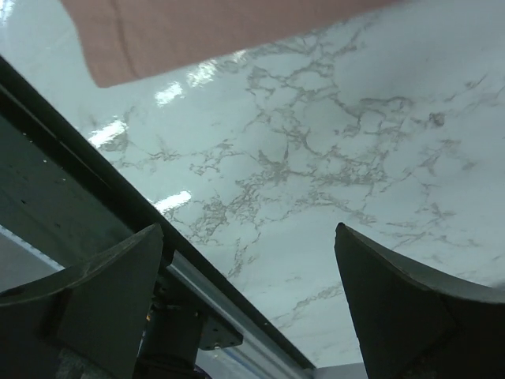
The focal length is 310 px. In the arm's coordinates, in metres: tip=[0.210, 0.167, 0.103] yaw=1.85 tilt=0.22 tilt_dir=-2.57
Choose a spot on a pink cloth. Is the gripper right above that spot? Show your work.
Pink cloth: at (134, 39)
Going straight down, the gripper lands at: (255, 141)
Gap right in the image ≈ -0.072 m
Gap up in the image ≈ 0.068 m
Image right, in the arm's axes = (cos(yaw), sin(yaw)) = (cos(1.85), sin(1.85)) = (-0.276, 0.961)
Image up, in the arm's axes = (-sin(yaw), cos(yaw)) = (-0.961, -0.276)
Move = gap right × image right + gap up × image up = -0.072 × (-0.276, 0.961) + 0.068 × (-0.961, -0.276) = (-0.045, -0.088) m
Target = tip + move = (0.210, 0.167) + (-0.045, -0.088) = (0.165, 0.079) m
Distance to move = √((-0.045)² + (-0.088)²) = 0.099 m
Lined up (within 0.02 m)? 0.099 ≥ 0.02, so no
